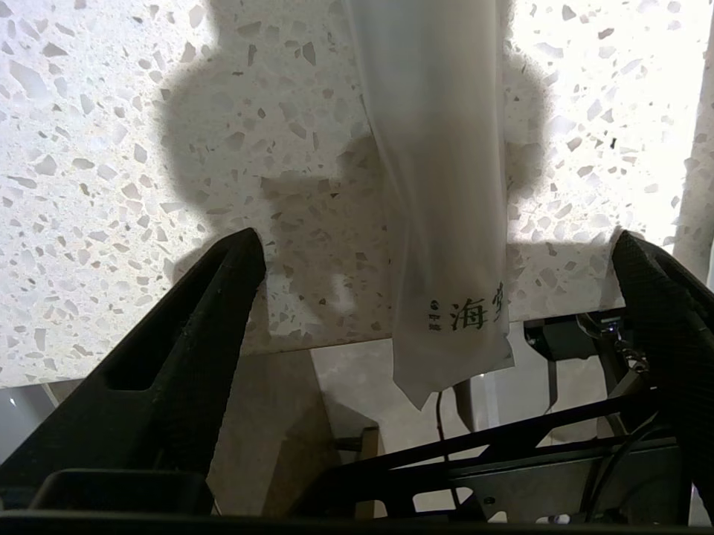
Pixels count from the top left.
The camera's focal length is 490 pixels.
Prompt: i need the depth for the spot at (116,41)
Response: 11.2 centimetres

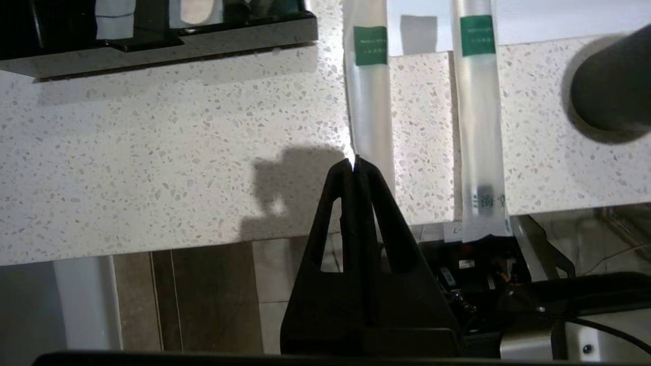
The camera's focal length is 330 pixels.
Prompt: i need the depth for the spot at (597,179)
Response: 24.8 centimetres

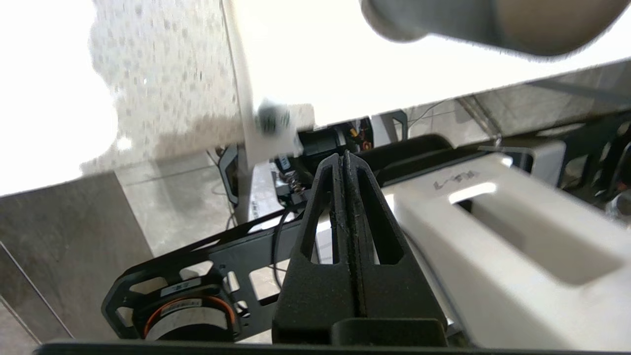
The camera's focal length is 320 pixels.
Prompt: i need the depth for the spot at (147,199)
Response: 115.1 centimetres

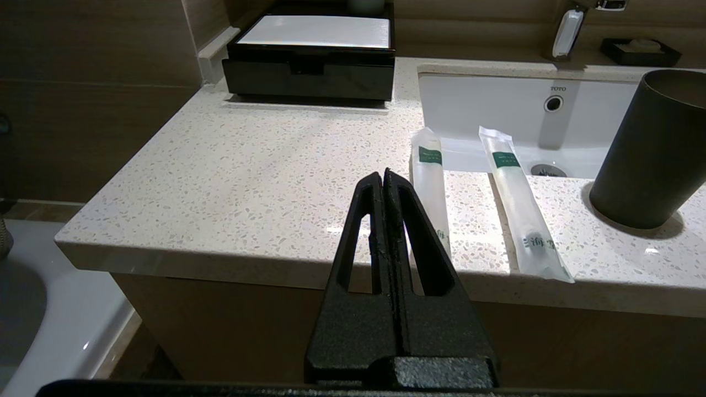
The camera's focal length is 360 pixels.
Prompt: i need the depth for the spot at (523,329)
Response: 32.2 centimetres

